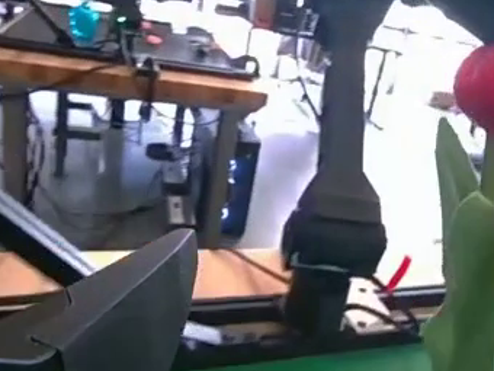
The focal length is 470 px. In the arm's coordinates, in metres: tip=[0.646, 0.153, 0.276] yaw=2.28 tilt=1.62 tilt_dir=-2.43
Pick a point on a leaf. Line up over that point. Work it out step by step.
Leaf: at (467, 329)
Spot straight below the gripper: below the picture
Gap right in the picture ≈ 0.032 m
Gap up in the picture ≈ 0.007 m
Picture right, in the arm's axes = (cos(yaw), sin(yaw)) = (cos(2.28), sin(2.28)) = (-0.651, 0.759)
Picture up, in the arm's axes = (-sin(yaw), cos(yaw)) = (-0.759, -0.651)
Move = gap right × picture right + gap up × picture up = 0.032 × (-0.651, 0.759) + 0.007 × (-0.759, -0.651) = (-0.026, 0.020) m
New position = tip + move = (0.646, 0.153) + (-0.026, 0.020) = (0.620, 0.173) m
Length of the move = √((-0.026)² + 0.020²) = 0.033 m
Lined up already (within 0.02 m)? 0.033 ≥ 0.02, so no
